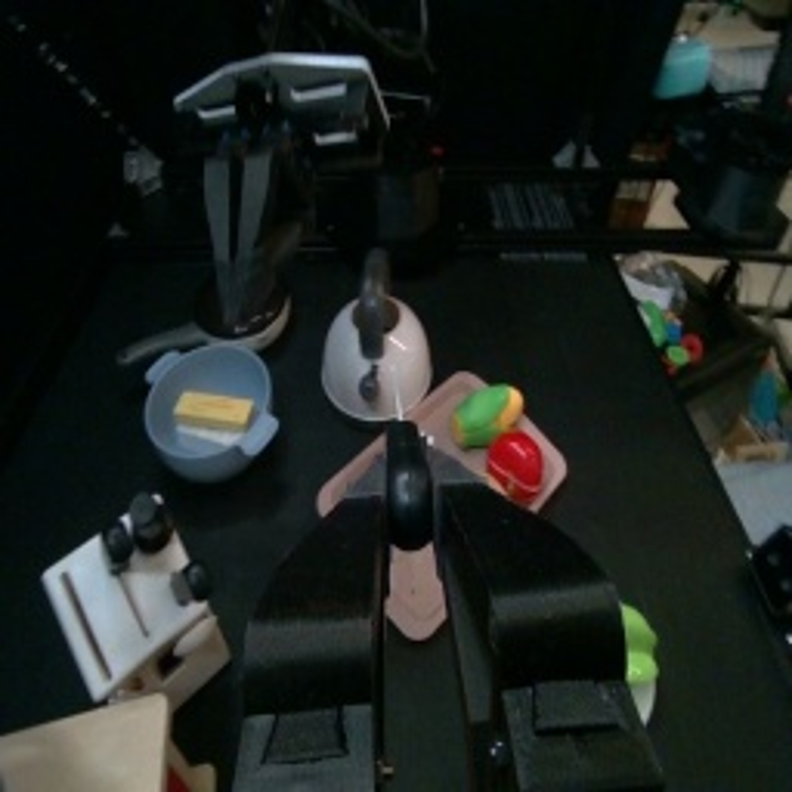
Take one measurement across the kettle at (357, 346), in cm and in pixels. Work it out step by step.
Physical size: about 10.4 cm
Edge pixels: (323, 363), (415, 319)
Size in the image = sqrt((415 - 323)^2 + (363 - 319)^2) = 102 px
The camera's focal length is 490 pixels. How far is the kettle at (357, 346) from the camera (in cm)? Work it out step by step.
Depth = focal length * physical size / size in the image = 490 * 10.4 / 102 = 50.0 cm
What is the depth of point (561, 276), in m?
0.663
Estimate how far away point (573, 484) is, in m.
0.476
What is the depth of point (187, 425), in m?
0.483
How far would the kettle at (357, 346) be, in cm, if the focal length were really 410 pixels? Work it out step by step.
Depth = focal length * physical size / size in the image = 410 * 10.4 / 102 = 41.8 cm
